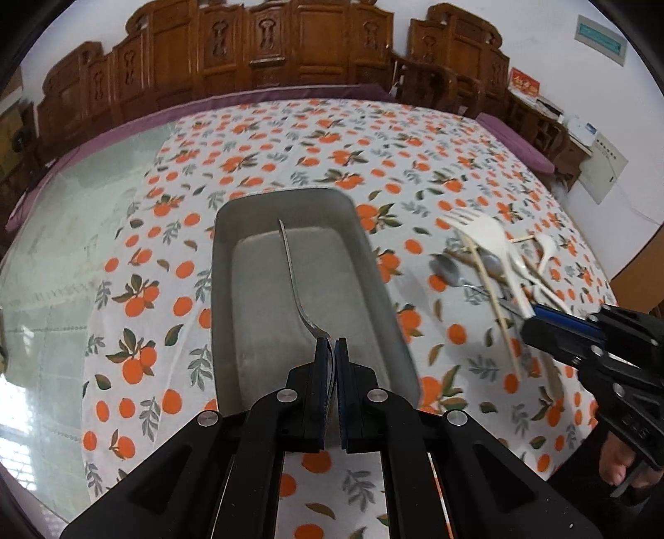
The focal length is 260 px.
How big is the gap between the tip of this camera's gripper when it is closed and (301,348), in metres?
0.076

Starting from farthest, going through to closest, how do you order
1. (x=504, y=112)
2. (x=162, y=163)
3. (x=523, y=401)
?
(x=504, y=112)
(x=162, y=163)
(x=523, y=401)

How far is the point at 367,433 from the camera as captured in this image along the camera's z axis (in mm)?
68

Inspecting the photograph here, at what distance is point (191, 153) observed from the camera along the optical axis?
355 mm

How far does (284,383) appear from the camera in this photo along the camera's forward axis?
0.603ft

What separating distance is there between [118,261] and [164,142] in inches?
12.44

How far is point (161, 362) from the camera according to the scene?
180mm

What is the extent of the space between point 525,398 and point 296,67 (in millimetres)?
1335

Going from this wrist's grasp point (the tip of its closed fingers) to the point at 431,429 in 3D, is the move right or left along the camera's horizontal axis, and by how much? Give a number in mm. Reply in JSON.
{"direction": "right", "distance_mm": 33}

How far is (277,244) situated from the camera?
0.830ft

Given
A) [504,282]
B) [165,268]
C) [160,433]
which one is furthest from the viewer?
[504,282]

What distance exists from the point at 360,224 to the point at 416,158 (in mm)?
267

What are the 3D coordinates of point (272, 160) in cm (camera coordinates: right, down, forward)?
(-8.7, -18.2, 34.3)

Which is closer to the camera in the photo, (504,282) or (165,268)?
(165,268)

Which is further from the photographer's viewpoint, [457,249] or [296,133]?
[296,133]

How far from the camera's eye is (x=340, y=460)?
0.511 ft

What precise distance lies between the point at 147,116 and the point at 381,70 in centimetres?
114.5

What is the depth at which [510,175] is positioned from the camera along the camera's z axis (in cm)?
41.8

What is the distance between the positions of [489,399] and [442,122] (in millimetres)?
638

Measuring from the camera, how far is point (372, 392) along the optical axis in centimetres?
8.2

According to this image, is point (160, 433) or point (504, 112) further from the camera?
point (504, 112)

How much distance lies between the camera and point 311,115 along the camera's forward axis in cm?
45.0

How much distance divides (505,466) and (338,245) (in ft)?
0.778

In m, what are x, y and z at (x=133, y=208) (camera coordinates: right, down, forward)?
(-0.289, -0.108, 0.278)

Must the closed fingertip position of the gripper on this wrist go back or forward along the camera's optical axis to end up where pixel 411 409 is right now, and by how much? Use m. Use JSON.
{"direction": "back", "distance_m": 0.059}

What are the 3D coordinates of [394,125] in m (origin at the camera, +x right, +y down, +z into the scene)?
(0.133, -0.334, 0.458)

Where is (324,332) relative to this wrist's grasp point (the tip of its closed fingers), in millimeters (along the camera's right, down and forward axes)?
(-5, 7, 78)
